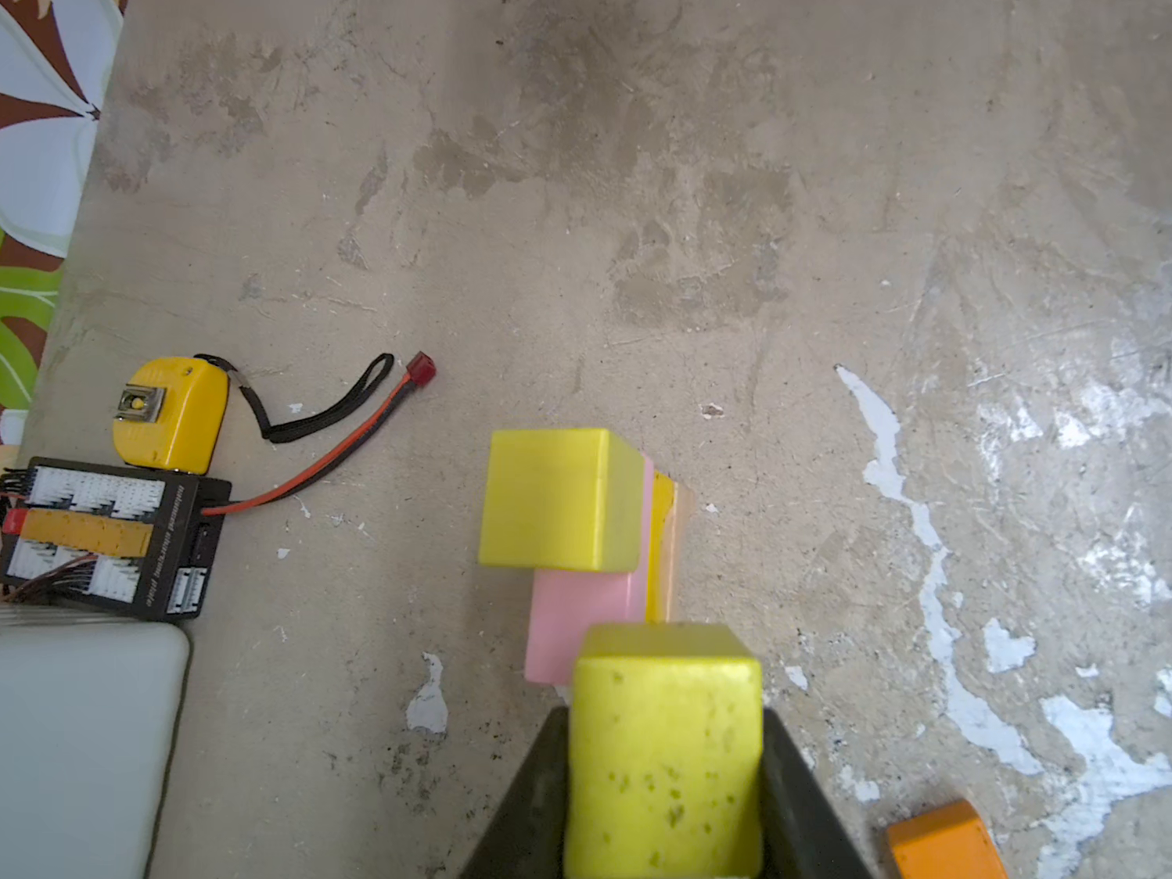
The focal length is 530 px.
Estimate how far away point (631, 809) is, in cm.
7.8
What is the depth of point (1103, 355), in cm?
18.8
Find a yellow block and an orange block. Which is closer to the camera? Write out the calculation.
Yellow block: pixel (667, 692), depth ~ 8.0 cm
Orange block: pixel (943, 848), depth ~ 16.1 cm
Compare the depths: 8.0 < 16.1
Closer to the camera: yellow block
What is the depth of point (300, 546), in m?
0.264
